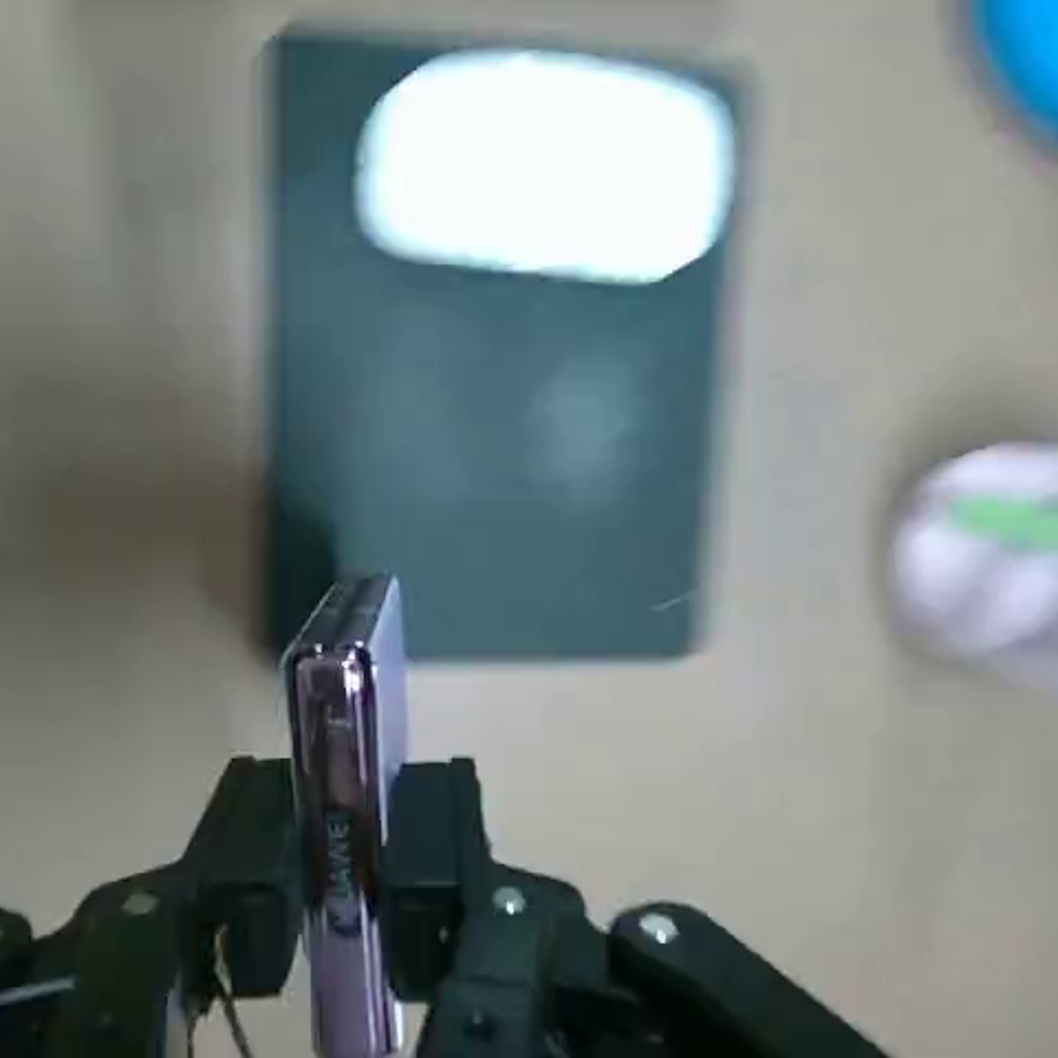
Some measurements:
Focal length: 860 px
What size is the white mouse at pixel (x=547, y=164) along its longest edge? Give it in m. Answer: Approximately 0.124 metres
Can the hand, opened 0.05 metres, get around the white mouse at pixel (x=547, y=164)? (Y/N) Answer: N
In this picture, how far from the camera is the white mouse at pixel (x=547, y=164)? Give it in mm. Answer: Approximately 270 millimetres
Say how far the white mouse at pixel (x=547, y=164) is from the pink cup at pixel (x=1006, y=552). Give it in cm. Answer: Approximately 21.1 centimetres
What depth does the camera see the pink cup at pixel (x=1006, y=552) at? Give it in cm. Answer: Approximately 30.0 centimetres
